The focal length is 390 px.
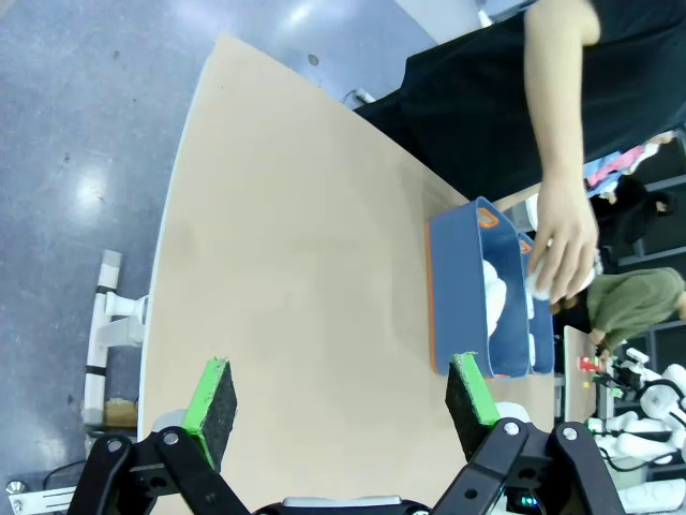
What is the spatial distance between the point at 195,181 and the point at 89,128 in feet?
3.172

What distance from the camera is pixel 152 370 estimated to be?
0.879ft

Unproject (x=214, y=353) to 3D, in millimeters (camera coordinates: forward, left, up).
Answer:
(311, 108, -76)

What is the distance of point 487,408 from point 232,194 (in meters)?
0.307

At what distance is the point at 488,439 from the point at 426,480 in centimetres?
47.9

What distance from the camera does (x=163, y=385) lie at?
10.68 inches

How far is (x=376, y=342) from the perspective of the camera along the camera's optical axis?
18.29 inches

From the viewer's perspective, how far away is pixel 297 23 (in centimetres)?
175.9

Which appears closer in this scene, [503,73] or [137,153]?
[503,73]

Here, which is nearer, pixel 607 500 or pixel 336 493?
pixel 607 500

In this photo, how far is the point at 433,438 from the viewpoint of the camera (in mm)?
519

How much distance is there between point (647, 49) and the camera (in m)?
0.394

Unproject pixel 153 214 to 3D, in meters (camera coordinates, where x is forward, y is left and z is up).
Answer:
(1.095, 0.581, 0.151)

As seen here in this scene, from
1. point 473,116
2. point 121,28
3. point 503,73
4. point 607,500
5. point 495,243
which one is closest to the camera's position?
point 607,500

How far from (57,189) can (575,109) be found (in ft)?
3.936

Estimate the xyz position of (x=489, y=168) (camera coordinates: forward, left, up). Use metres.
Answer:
(0.654, -0.264, 0.170)

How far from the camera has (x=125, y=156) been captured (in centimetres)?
105.0

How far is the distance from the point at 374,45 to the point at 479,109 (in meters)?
2.046

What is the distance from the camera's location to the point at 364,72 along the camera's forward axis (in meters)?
2.098

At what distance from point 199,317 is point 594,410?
106.07 inches

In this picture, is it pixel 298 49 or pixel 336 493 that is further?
pixel 298 49

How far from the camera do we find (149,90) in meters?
1.134

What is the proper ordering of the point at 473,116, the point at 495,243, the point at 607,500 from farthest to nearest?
the point at 495,243
the point at 473,116
the point at 607,500
